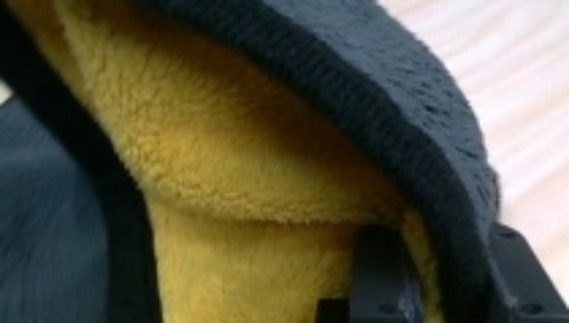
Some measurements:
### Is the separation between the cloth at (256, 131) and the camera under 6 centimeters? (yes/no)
No.

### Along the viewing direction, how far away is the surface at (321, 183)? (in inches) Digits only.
4.0

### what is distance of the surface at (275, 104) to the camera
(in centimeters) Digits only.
10.0

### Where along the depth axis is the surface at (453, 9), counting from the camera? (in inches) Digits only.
12.1

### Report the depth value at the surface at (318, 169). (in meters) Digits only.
0.102

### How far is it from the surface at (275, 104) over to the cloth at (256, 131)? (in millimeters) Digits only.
5

